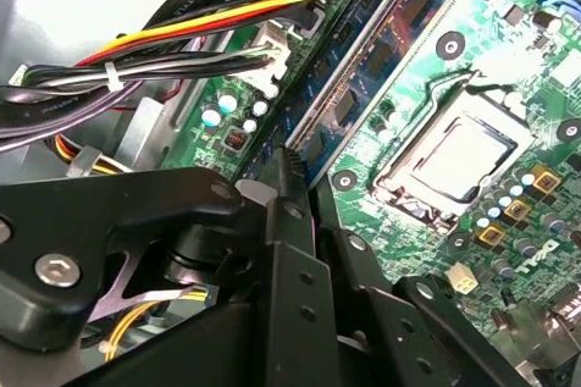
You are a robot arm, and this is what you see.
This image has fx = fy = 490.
1. Compute the depth of the processor socket in camera coordinates. (in inches) Number only.
8.6
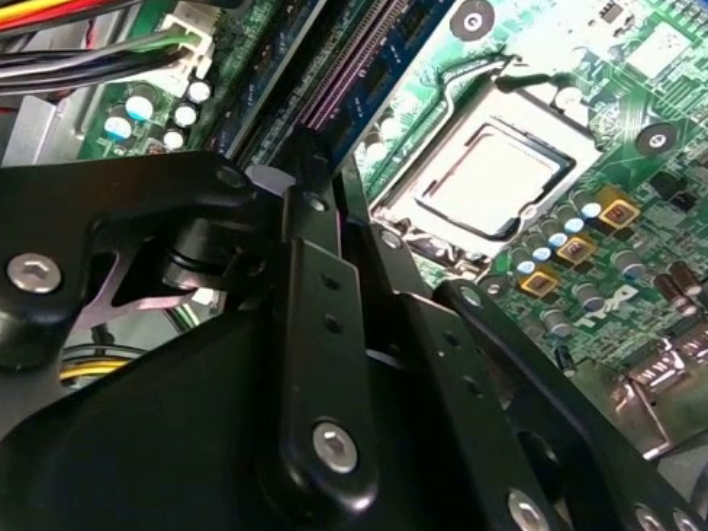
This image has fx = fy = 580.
2. Compute the depth of the processor socket in camera coordinates. (in inches) Number only.
6.9
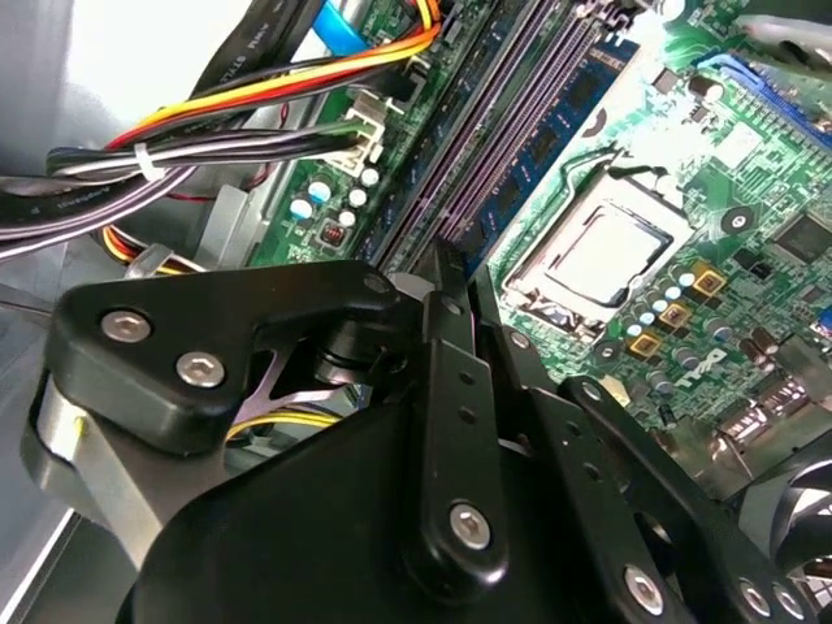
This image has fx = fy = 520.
3. Compute the depth of the processor socket in camera coordinates. (in inches) Number only.
7.6
